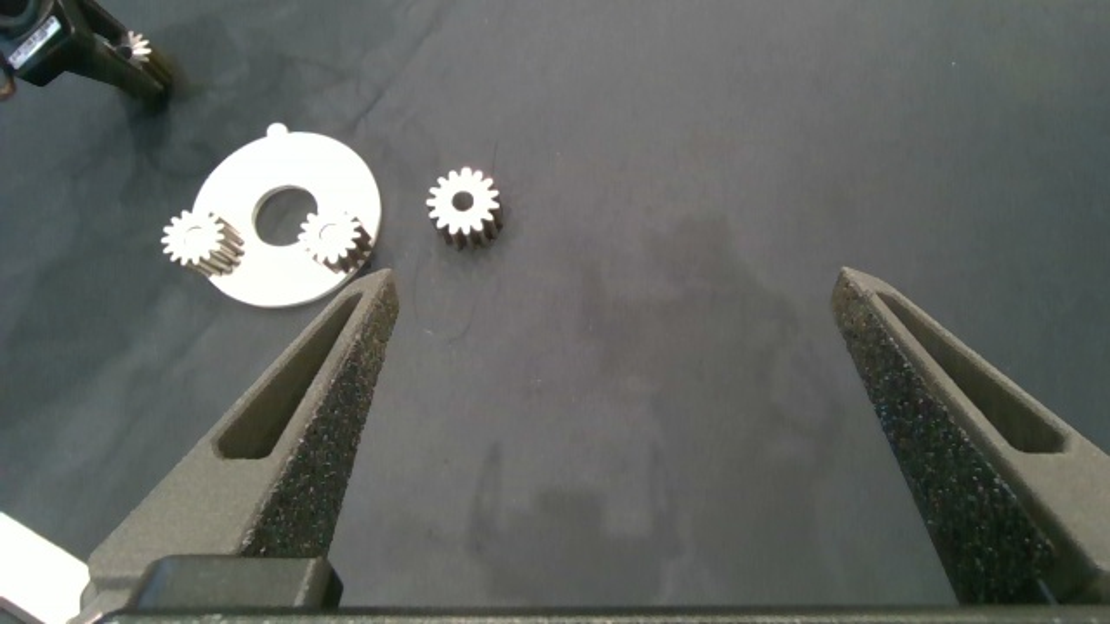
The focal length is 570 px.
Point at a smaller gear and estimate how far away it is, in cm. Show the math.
Position in the image: (333, 240)
Opposite edges: (304, 221), (367, 258)
Size in pixels = √((367 − 304)² + (258 − 221)²) = 73 px
True size ≈ 4.7 cm
Depth = focal length × true size / size in pixels = 570 × 4.7 / 73 = 36.7 cm
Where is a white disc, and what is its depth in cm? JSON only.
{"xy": [302, 162], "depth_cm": 42.0}
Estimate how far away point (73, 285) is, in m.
0.405
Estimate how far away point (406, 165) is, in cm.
42.7
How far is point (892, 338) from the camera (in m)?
0.102
